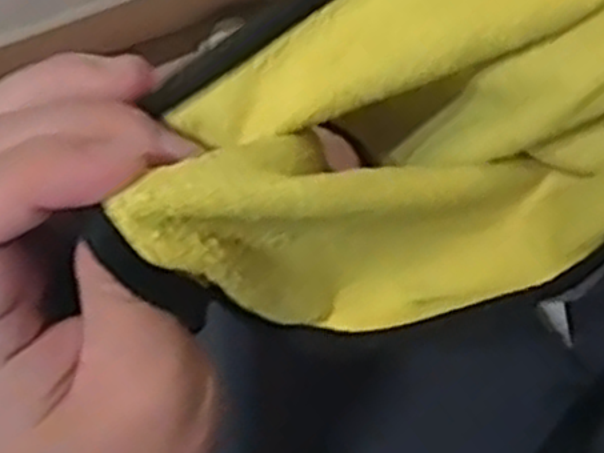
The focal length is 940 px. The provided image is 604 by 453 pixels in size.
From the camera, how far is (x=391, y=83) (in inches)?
9.41

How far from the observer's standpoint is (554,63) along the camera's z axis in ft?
0.756

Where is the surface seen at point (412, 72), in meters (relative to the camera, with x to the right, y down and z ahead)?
(0.029, -0.040, 0.237)

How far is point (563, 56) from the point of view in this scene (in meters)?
0.229

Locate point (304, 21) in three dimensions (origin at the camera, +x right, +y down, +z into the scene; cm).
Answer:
(0.1, -5.3, 24.0)

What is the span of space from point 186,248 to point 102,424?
0.051 meters

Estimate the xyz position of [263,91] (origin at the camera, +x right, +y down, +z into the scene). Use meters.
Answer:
(-0.009, -0.036, 0.247)

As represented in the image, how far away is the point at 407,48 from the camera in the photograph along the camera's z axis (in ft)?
0.771

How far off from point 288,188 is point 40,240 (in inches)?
2.36

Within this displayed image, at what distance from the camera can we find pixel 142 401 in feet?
0.791

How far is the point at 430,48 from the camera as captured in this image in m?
0.233

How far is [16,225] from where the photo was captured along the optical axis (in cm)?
21.1

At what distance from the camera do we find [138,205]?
212 mm

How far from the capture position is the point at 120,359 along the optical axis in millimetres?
239
